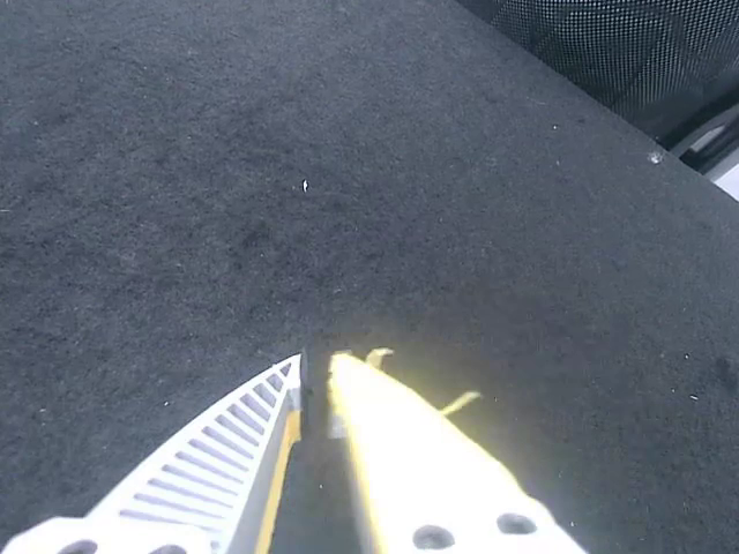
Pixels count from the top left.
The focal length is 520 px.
the point at column 620, row 209 depth ... 32.6 centimetres
deeper of the point at column 375, row 165 and the point at column 550, row 119 ... the point at column 550, row 119
camera-nearest of the point at column 188, row 417 and the point at column 475, row 100 ... the point at column 188, row 417
the point at column 387, row 182 depth value ... 26.8 centimetres
